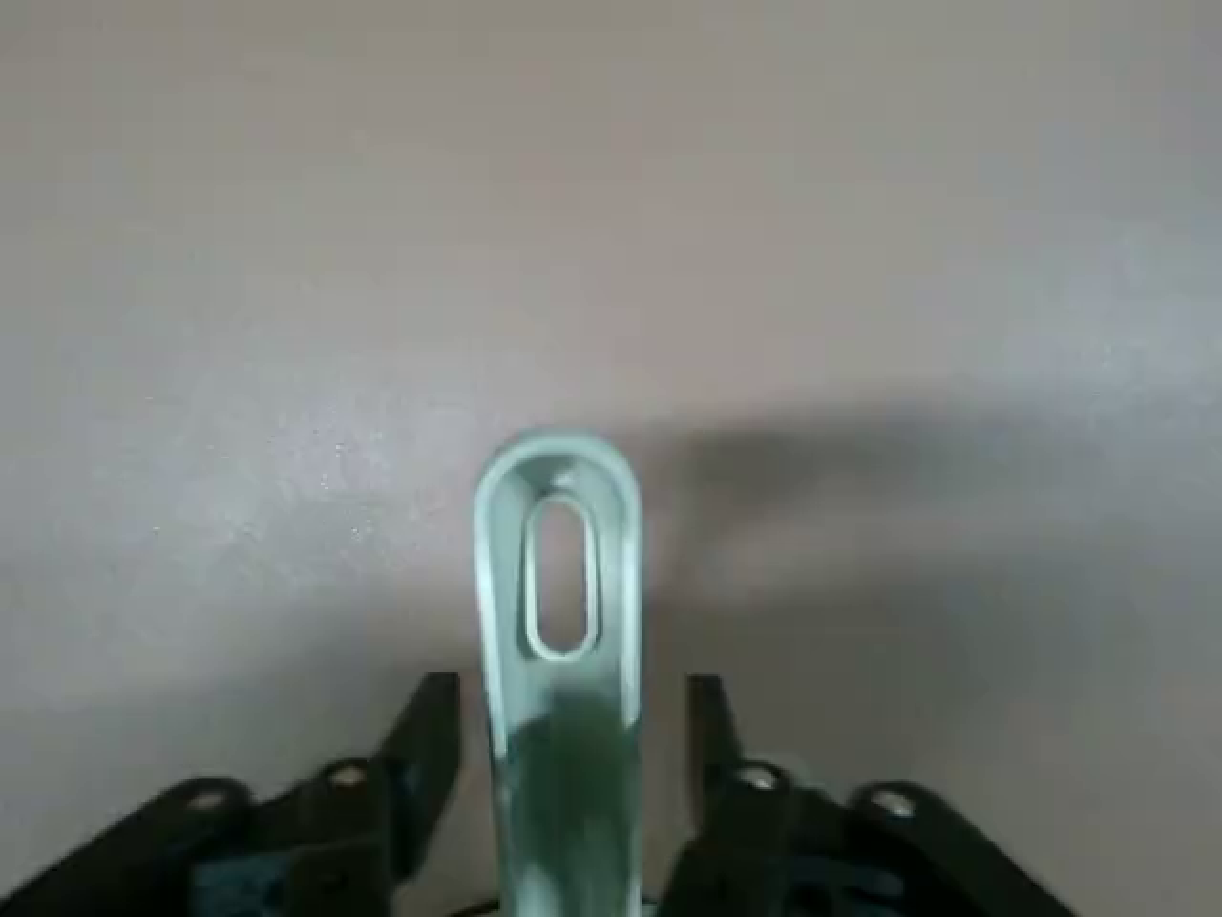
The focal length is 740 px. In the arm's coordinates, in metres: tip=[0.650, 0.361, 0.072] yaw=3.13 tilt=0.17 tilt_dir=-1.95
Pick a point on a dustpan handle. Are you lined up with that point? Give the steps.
Dustpan handle: at (558, 610)
Spot straight below the gripper: (575, 709)
Gap right in the image ≈ -0.005 m
Gap up in the image ≈ 0.011 m
Image right, in the arm's axes = (cos(yaw), sin(yaw)) = (cos(3.13), sin(3.13)) = (-1.000, 0.012)
Image up, in the arm's axes = (-sin(yaw), cos(yaw)) = (-0.012, -1.000)
Move = gap right * image right + gap up * image up = -0.005 * (-1.000, 0.012) + 0.011 * (-0.012, -1.000) = (0.005, -0.011) m
Goal = tip + move = (0.650, 0.361) + (0.005, -0.011) = (0.655, 0.350) m
Length of the move = sqrt(0.005^2 + (-0.011)^2) = 0.012 m
Lined up (within 0.02 m)? 0.012 < 0.02, so yes
